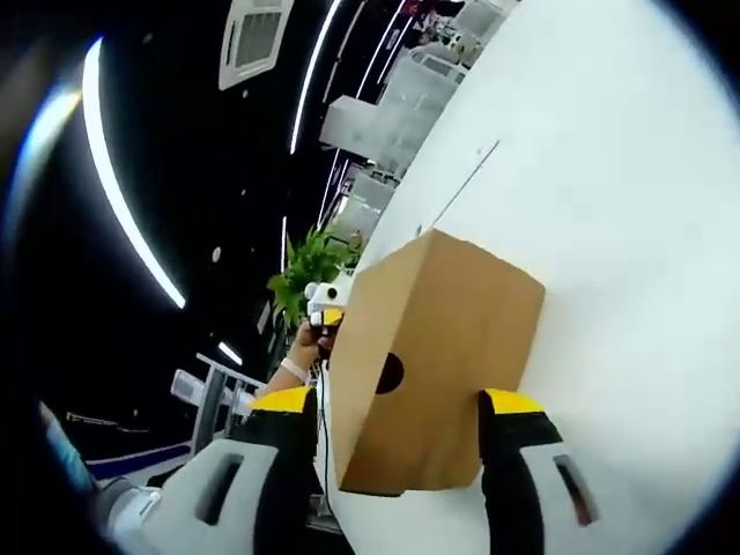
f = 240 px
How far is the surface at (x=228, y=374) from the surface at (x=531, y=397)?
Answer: 101.5in
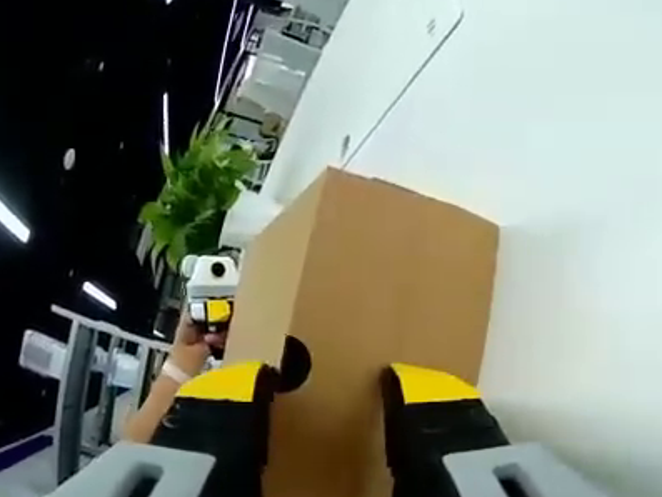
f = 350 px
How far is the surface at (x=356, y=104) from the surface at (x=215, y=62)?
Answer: 220.7in
